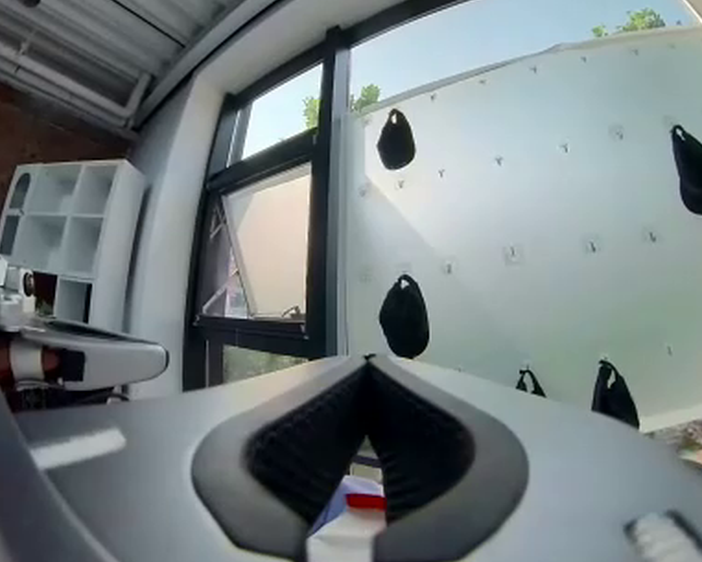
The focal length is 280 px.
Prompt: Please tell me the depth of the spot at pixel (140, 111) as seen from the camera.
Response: 185.8 cm.

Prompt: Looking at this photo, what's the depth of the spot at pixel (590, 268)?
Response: 60.2 cm.

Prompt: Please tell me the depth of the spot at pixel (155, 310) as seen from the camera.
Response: 131.2 cm.

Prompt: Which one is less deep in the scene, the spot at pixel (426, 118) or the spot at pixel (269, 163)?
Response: The spot at pixel (426, 118).

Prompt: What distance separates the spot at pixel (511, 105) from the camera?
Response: 71.9 cm.

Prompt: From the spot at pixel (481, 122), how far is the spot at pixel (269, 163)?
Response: 100.9 cm.

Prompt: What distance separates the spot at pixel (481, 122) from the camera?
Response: 77.7 cm.

